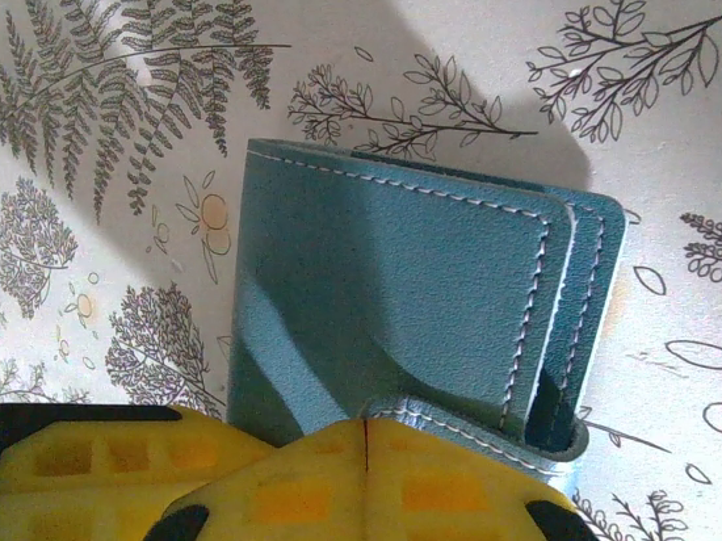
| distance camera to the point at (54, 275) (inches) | 7.8 |
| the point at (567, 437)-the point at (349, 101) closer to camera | point at (567, 437) |
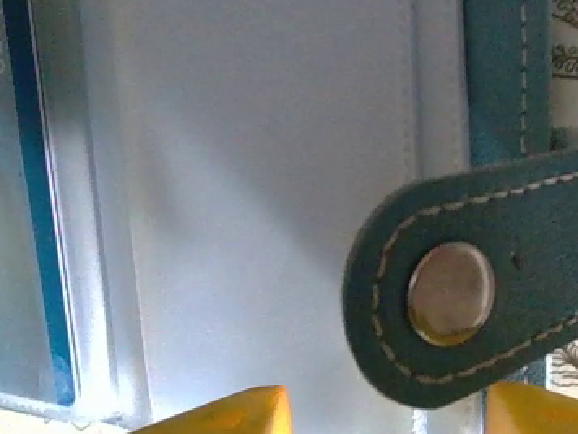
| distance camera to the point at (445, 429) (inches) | 3.8 |
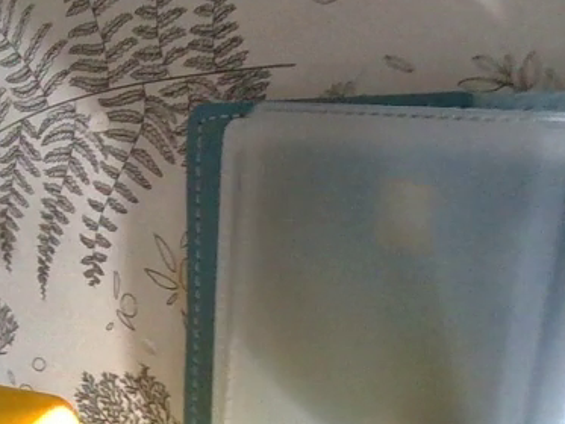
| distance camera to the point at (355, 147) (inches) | 3.8 |
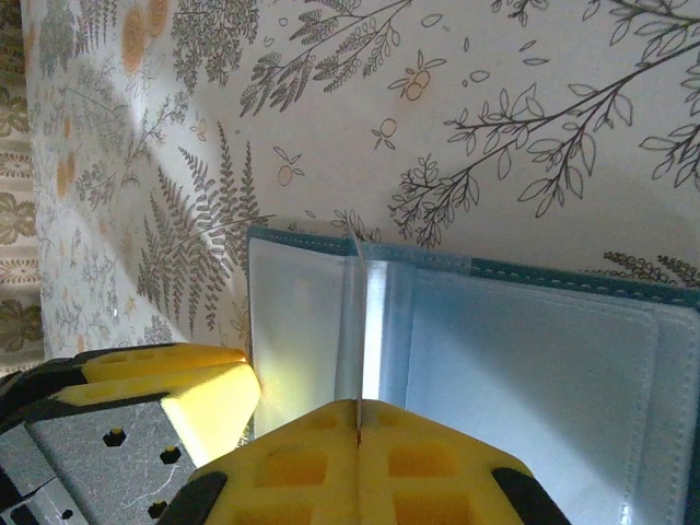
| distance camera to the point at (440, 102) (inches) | 4.5 |
